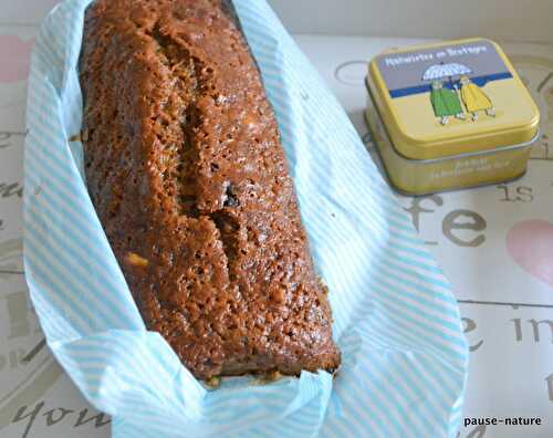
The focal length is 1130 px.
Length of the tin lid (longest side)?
0.088 m
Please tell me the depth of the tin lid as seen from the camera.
0.584 m
